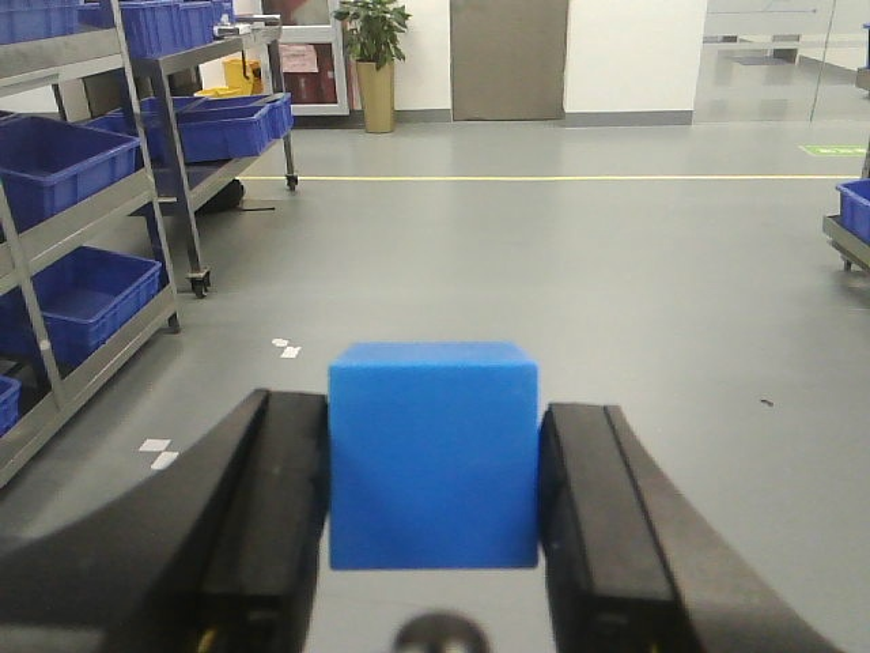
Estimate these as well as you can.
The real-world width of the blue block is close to 32 mm.
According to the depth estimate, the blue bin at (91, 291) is 2175 mm from the camera.
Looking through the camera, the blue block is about 103 mm away.
